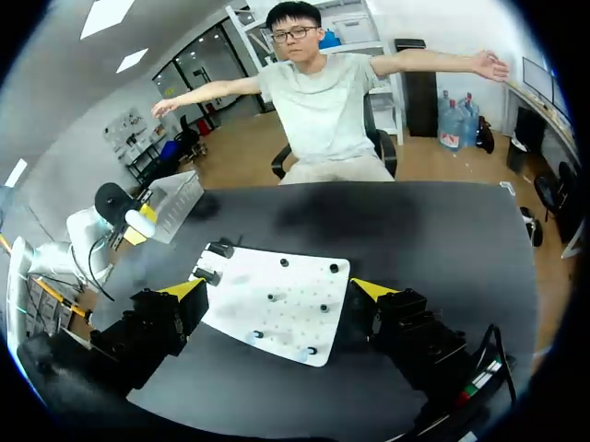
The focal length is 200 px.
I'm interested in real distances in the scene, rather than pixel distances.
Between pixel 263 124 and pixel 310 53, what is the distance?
2997 mm

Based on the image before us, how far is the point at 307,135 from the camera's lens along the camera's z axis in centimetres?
75.0

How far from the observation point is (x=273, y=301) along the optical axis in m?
0.271

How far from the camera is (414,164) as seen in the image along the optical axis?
1.349 meters

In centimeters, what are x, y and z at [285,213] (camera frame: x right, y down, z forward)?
(0.2, -0.4, 40.1)

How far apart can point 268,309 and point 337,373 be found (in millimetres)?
138

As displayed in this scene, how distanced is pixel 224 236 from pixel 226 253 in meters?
0.080

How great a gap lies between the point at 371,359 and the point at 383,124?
204.0cm

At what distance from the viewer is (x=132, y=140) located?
10.083 ft

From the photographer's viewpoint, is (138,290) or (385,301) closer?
(385,301)

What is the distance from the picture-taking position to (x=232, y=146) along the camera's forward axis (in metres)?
2.970

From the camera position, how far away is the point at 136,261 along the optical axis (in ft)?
1.621

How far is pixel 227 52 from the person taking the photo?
2.773 m

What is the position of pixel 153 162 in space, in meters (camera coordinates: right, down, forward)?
(-2.693, -1.081, 3.256)

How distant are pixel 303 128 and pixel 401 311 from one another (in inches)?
30.39

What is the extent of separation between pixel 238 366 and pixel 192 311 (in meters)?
0.224

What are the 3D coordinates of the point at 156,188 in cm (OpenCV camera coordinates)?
(-54.6, -11.4, 69.7)

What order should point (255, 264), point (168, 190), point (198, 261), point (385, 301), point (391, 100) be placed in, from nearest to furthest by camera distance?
1. point (385, 301)
2. point (255, 264)
3. point (198, 261)
4. point (168, 190)
5. point (391, 100)

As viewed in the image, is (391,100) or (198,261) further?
(391,100)

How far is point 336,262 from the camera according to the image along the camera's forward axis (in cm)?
27.9

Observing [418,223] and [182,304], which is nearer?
[182,304]

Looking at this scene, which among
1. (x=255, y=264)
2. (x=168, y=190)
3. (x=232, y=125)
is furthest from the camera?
(x=232, y=125)

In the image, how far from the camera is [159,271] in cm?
42.1
